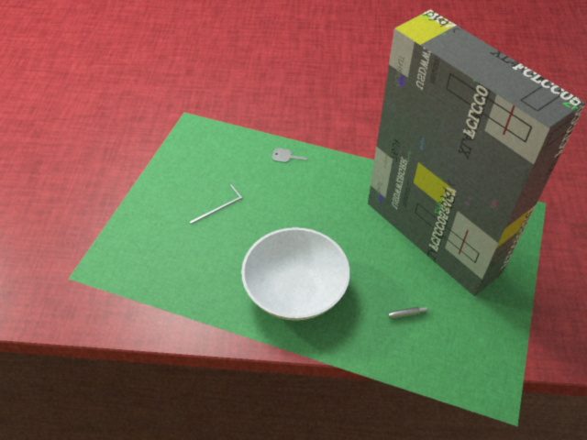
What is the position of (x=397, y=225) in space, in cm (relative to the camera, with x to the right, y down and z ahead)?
(14.1, 0.7, 82.5)

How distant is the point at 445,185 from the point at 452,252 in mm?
99

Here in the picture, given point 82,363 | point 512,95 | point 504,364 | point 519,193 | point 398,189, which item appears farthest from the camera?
point 82,363

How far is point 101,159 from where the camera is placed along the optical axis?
91.3 centimetres

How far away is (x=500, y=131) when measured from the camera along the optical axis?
59.2 centimetres

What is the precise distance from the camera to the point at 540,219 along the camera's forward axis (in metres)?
0.845

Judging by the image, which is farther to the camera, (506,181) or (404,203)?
(404,203)

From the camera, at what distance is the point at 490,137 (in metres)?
0.607

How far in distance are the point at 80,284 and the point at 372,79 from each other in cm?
57.7

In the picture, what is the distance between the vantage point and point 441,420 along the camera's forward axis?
1465 millimetres

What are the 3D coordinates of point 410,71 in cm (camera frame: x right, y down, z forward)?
(12.5, -15.8, 65.1)

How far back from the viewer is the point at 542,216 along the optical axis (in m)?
0.848

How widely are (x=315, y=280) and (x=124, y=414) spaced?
2.984 feet

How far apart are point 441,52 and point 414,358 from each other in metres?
0.346

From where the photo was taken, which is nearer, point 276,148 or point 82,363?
point 276,148

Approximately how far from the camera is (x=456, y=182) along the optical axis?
0.683 metres

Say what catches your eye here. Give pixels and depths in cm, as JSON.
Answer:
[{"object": "bowl", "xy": [295, 273], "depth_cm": 78.3}, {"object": "key", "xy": [284, 156], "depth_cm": 91.5}]

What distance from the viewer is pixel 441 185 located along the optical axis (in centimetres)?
70.6
